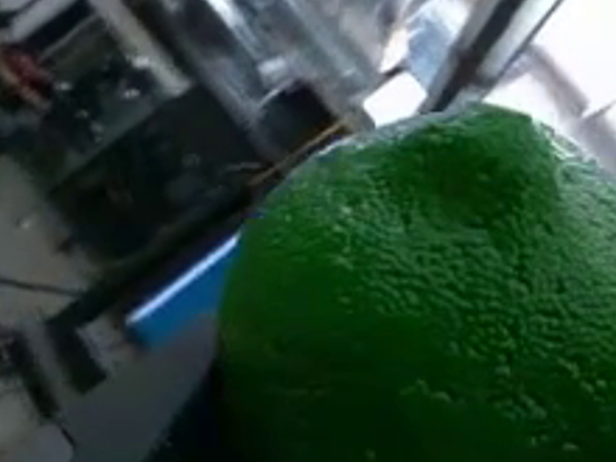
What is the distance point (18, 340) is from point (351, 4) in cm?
420.1

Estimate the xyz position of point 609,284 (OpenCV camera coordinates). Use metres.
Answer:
(0.027, 0.005, 0.081)

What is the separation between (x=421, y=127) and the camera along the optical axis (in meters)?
0.09

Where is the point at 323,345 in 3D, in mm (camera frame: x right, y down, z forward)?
(1, 10, 82)

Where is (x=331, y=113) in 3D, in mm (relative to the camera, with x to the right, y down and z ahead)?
(150, -726, 5562)

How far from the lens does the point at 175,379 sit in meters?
0.09

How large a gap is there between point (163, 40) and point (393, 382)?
18.650ft

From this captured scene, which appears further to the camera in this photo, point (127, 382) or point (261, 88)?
point (261, 88)

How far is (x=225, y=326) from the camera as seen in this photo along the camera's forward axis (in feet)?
0.30

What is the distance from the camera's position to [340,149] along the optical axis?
9.4cm

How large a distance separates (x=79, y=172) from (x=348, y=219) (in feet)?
18.51

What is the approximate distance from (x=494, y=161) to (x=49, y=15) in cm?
565.9

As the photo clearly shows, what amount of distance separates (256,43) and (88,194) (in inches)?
54.27

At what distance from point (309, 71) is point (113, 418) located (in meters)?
5.54

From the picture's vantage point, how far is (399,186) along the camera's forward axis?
8.6 centimetres

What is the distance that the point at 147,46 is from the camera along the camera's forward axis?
5.51 metres

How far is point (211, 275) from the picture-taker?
130.0 centimetres

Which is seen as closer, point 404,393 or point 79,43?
point 404,393

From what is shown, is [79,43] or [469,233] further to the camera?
[79,43]

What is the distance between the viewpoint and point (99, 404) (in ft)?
0.26

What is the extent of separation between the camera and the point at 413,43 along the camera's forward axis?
16.586 ft
